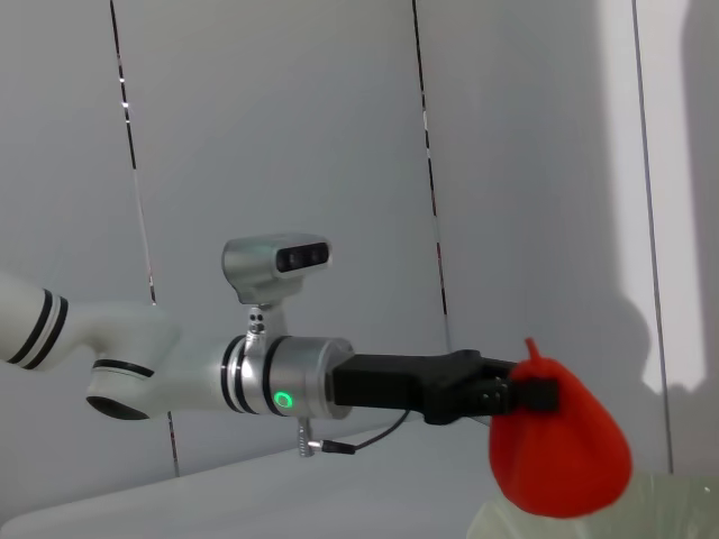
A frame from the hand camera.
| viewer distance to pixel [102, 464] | 83.6 cm. |
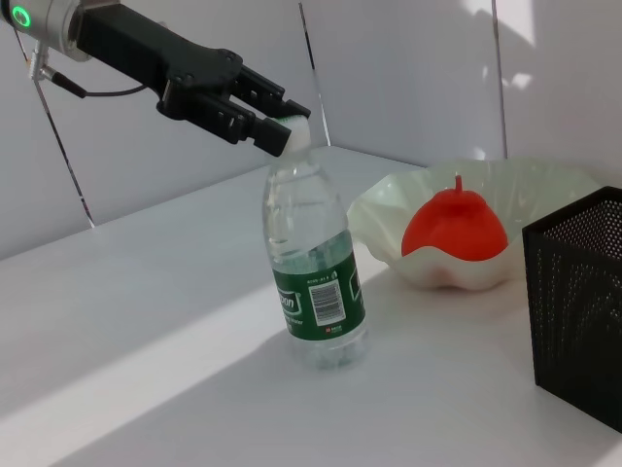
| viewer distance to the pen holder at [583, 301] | 31.1 cm. |
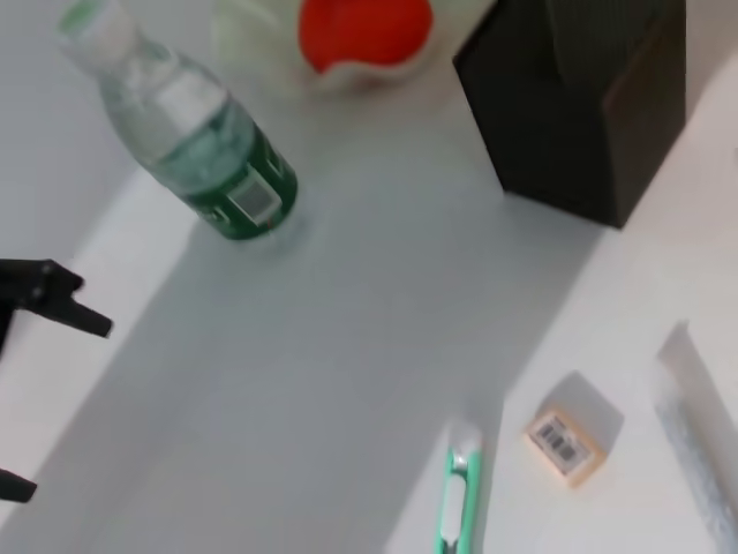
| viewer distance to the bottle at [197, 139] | 35.0 cm. |
